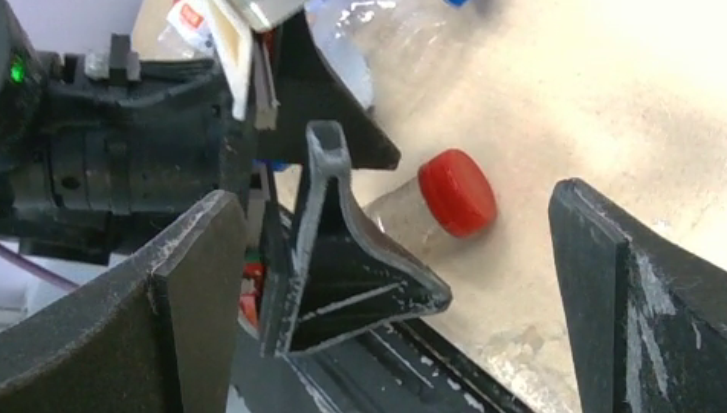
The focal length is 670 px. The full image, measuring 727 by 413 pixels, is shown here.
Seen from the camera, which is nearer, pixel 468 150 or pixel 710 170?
pixel 710 170

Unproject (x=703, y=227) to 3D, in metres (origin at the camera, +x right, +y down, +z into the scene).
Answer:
(0.155, 0.009, 0.296)

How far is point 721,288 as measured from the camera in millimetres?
79

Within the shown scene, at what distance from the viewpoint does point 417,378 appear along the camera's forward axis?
371 millimetres

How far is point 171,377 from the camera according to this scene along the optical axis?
11.0cm

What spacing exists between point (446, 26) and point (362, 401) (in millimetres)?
282

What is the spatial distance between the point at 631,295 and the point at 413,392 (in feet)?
0.952

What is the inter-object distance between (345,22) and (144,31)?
0.293 metres

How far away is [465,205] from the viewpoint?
364 mm

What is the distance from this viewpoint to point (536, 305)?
1.110 feet

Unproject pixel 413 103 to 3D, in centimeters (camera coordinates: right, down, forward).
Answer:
(3.6, -7.4, 48.7)

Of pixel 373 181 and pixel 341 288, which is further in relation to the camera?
pixel 373 181

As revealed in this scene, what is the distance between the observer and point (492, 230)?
0.386 m

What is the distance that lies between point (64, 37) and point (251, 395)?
42.2 cm

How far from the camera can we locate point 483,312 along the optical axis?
1.184ft

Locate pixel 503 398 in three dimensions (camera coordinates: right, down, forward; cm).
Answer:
(7.0, 9.6, 32.4)

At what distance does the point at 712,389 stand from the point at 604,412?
0.123ft

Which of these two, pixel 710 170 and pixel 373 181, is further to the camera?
pixel 373 181

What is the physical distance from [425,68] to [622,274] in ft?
1.359

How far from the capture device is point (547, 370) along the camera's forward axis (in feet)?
1.034

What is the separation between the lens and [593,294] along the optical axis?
110 millimetres
